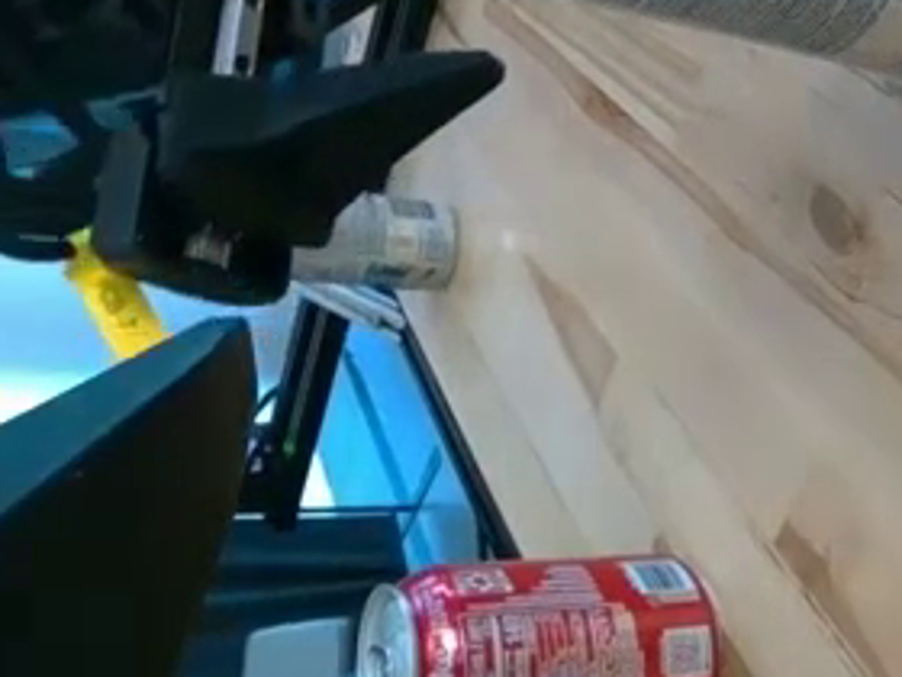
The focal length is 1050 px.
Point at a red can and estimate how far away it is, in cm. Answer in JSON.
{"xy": [536, 659], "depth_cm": 34.8}
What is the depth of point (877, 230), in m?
0.347
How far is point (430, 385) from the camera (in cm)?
67.8
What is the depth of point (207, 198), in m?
0.251
